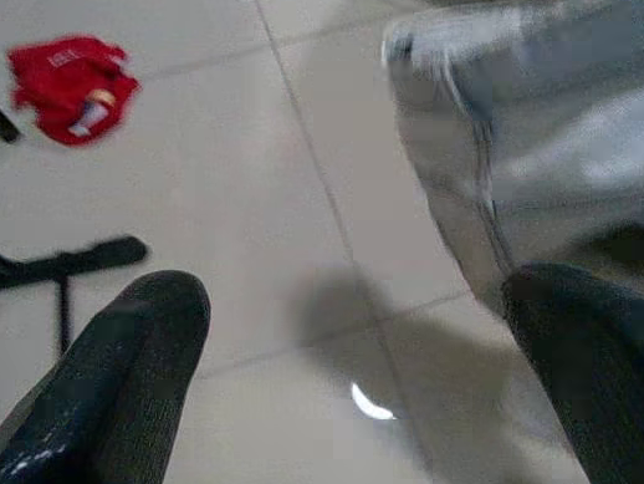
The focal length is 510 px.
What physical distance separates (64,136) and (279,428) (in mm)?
599

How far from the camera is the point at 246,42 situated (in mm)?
937

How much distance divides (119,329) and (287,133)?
32.22 inches

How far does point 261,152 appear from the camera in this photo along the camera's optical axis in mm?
853

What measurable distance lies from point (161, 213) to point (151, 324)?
2.554 ft

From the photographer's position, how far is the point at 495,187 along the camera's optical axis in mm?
282

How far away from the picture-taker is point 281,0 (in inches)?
38.41

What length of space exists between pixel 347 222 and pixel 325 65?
1.017ft

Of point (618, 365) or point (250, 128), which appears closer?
point (618, 365)

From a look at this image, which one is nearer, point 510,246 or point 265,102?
point 510,246

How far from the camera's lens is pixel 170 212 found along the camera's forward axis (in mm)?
816

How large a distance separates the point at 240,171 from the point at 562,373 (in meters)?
0.790

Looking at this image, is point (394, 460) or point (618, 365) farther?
point (394, 460)

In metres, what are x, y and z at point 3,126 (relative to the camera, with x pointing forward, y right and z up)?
(0.830, -0.531, 0.192)

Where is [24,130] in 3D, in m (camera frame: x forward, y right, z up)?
(0.875, -0.522, 0.196)

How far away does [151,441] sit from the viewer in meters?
0.073

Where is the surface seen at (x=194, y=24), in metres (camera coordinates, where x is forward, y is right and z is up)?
(0.955, -0.243, 0.414)

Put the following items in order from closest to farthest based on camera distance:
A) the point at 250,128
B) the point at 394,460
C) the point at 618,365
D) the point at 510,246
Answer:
the point at 618,365 → the point at 510,246 → the point at 394,460 → the point at 250,128

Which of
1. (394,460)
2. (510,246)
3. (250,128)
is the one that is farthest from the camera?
(250,128)

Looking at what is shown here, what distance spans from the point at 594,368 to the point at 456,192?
0.752 ft

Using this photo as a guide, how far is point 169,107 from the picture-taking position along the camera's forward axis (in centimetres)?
88.9

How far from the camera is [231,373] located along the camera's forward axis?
722mm

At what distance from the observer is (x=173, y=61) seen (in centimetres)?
92.4
